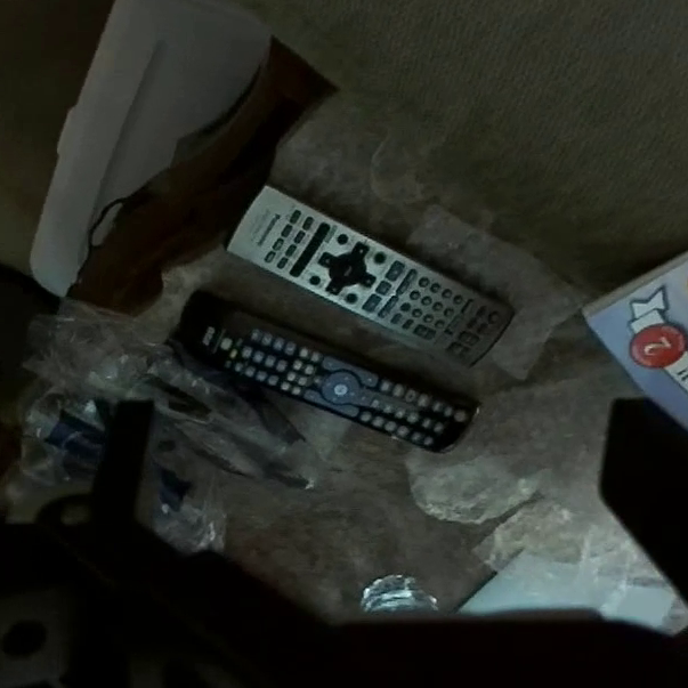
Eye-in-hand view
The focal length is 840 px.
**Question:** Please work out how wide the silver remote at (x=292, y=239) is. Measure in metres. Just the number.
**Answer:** 0.047

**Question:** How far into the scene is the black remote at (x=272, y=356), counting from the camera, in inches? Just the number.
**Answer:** 21.8

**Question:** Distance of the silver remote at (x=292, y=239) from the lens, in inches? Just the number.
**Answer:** 20.3

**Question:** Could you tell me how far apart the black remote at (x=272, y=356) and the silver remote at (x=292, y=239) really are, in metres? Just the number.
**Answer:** 0.084

